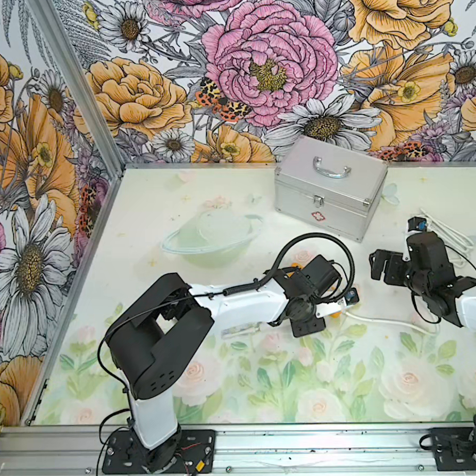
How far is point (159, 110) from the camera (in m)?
1.125
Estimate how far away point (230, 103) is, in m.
1.105
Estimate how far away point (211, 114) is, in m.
1.135
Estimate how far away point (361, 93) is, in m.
1.082
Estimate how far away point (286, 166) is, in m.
1.020
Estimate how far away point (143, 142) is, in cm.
121.7
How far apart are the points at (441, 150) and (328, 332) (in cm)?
68.1
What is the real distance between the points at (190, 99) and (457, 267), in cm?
82.1
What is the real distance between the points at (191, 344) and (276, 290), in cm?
18.8
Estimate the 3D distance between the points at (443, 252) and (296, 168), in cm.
43.6
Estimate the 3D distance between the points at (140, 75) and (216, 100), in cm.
19.8
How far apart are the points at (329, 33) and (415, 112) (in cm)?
34.0
